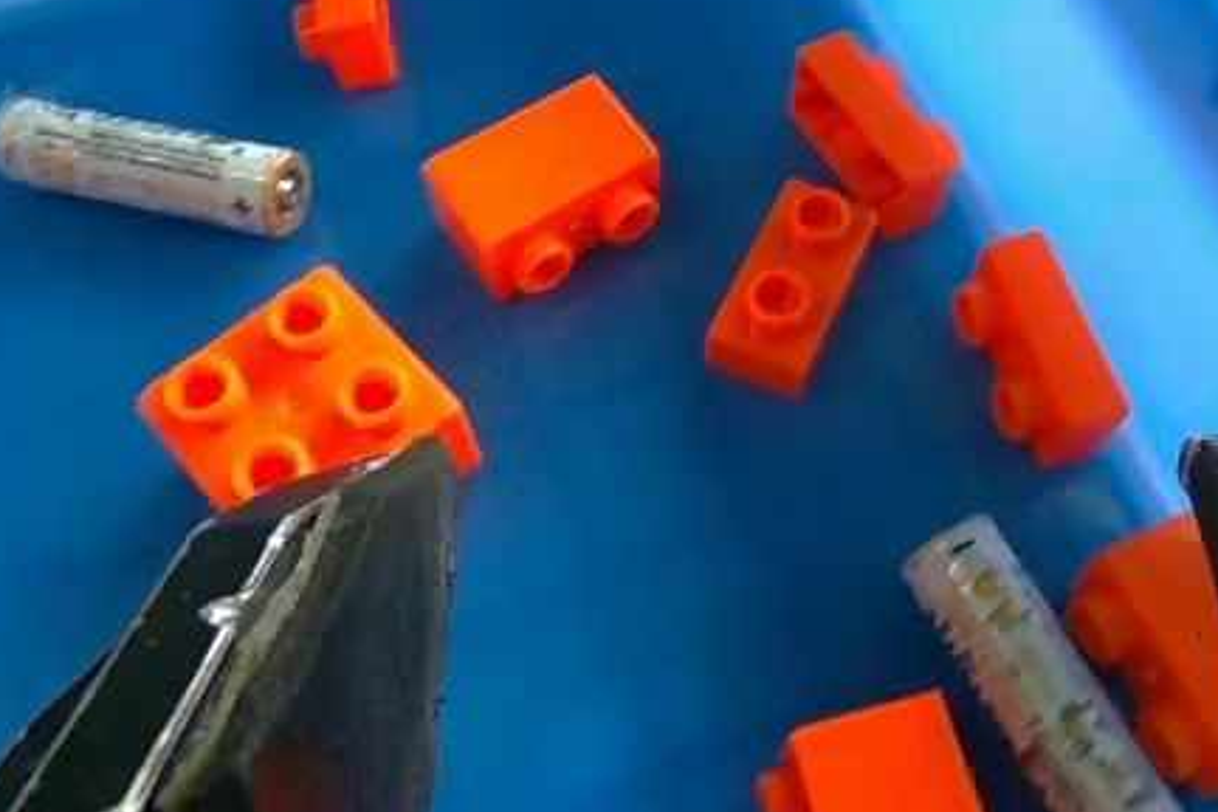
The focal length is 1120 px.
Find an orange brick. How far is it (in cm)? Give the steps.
Location: (305, 387)
Edge pixels: (210, 496), (413, 354)
Size in pixels = √((413 − 210)² + (496 − 354)²) = 248 px
Actual size ≈ 3.0 cm
Distance = focal length × actual size ÷ size in pixels = 1120 × 3.0 ÷ 248 = 13.5 cm
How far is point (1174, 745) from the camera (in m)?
0.132
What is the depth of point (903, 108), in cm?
16.8
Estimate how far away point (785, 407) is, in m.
0.161
